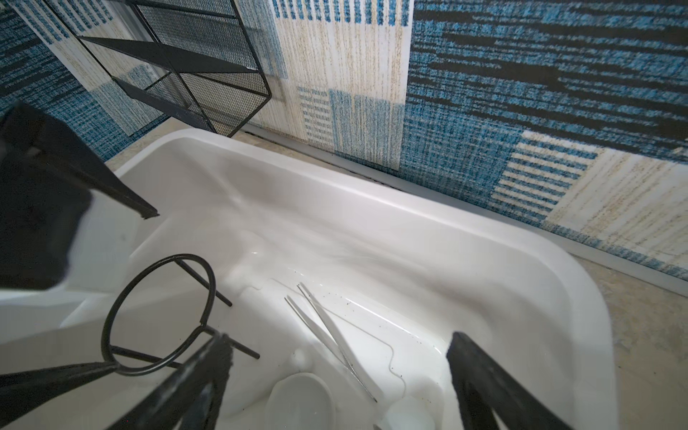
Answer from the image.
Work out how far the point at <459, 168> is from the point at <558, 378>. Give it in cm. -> 28.8cm.
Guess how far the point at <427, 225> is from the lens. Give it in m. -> 0.142m.
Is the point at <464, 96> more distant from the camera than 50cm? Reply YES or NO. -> NO.
